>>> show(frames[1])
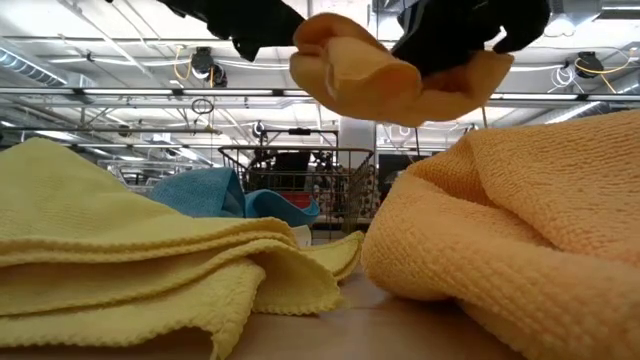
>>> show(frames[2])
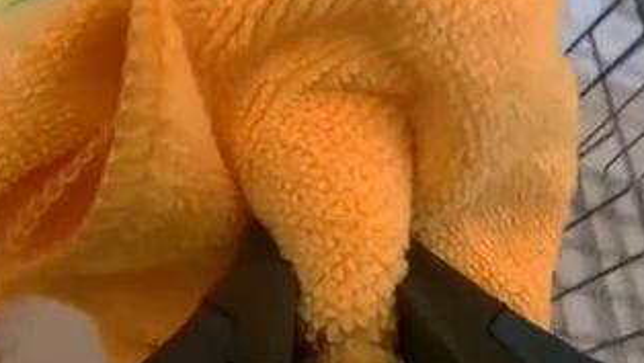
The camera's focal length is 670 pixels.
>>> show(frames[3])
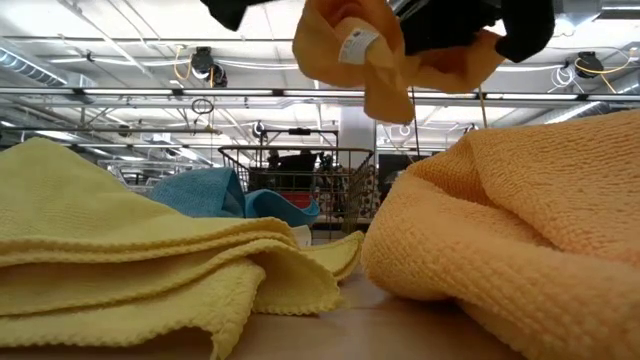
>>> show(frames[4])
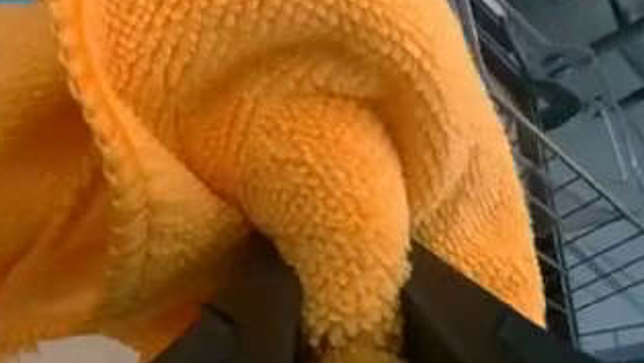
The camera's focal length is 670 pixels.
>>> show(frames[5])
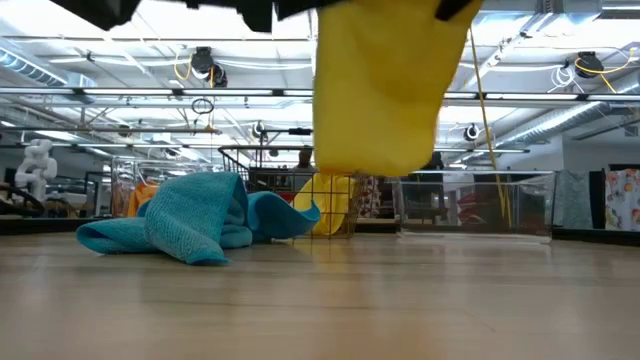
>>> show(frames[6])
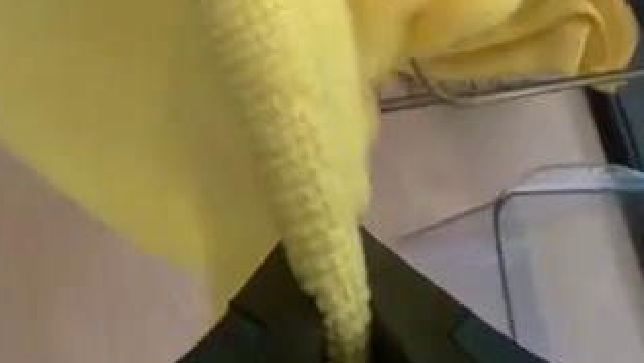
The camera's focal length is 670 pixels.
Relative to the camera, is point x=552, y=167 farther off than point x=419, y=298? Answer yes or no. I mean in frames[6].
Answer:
yes
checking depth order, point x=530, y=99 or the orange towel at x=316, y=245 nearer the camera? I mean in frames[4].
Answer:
the orange towel at x=316, y=245
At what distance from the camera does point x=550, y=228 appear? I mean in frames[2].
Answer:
4.1 inches
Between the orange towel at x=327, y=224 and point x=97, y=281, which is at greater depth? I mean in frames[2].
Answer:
point x=97, y=281
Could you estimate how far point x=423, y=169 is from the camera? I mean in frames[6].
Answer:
17.0 inches
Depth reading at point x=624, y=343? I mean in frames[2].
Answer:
13.9 inches
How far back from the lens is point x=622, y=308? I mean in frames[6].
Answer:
20.0 inches
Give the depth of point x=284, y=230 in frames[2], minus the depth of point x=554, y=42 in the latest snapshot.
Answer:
-11.8 inches
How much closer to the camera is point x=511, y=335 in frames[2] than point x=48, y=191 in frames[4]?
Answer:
1.2 inches
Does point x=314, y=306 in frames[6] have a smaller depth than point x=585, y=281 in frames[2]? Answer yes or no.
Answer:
yes
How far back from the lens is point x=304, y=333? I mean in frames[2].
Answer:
3.1 inches
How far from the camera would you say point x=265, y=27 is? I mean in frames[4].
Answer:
3.2 inches
